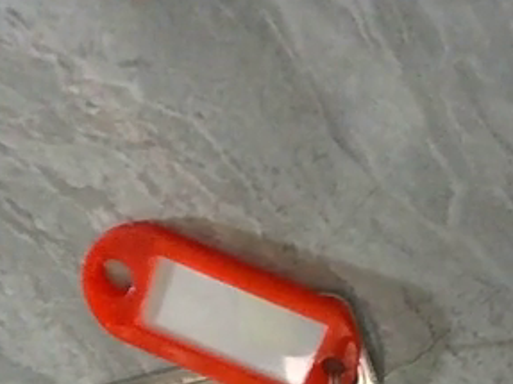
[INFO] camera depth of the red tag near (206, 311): 12 cm
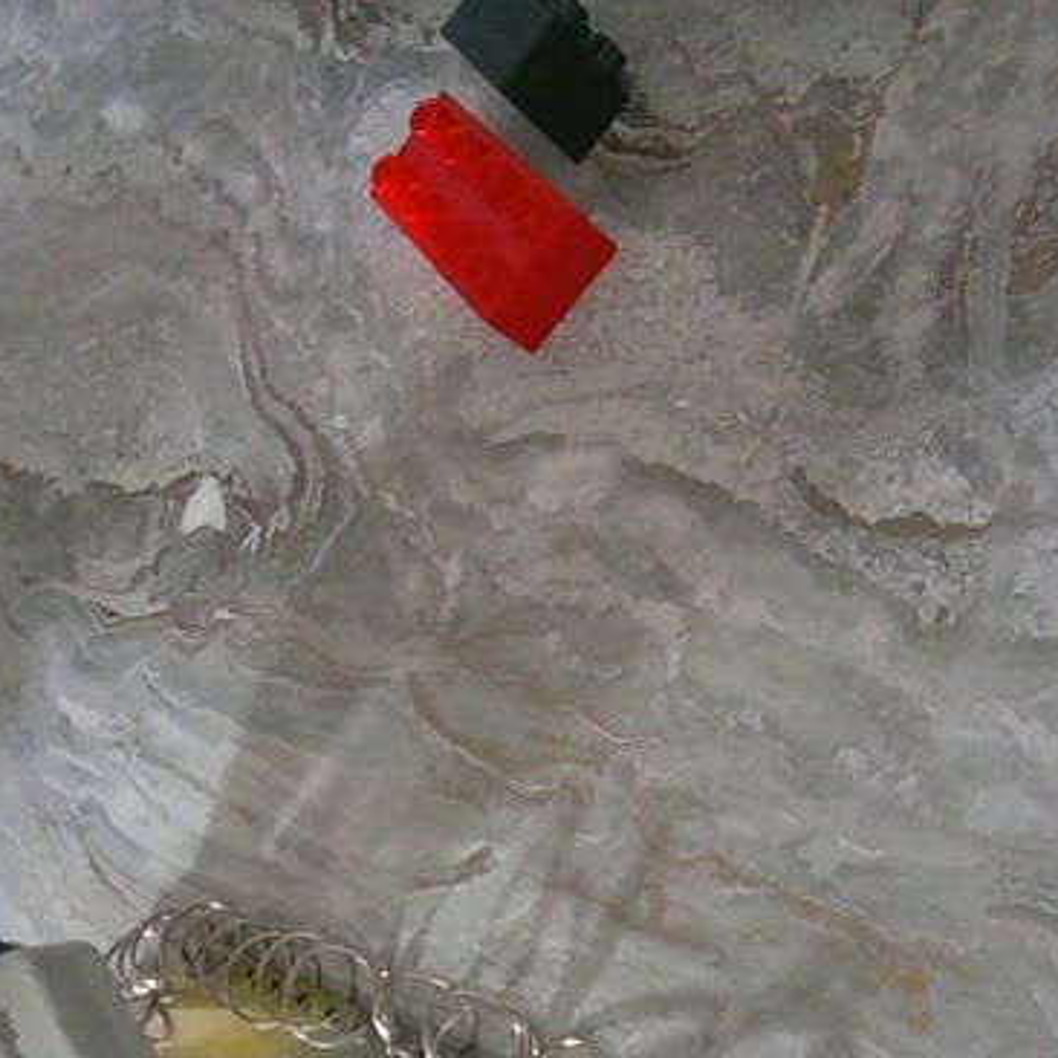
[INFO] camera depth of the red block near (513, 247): 25 cm
